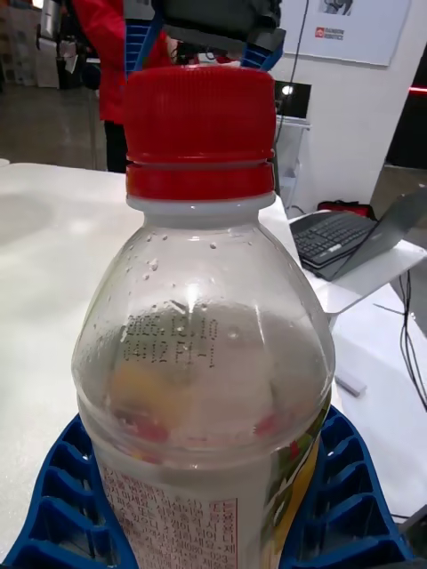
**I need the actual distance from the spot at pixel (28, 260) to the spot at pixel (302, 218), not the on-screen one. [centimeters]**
82.6

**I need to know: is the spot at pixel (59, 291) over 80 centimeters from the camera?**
Nope

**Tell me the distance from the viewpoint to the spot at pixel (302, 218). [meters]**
1.061

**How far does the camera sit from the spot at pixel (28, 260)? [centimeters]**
42.8

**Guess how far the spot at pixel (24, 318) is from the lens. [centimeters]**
33.7

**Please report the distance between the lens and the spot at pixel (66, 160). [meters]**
3.088

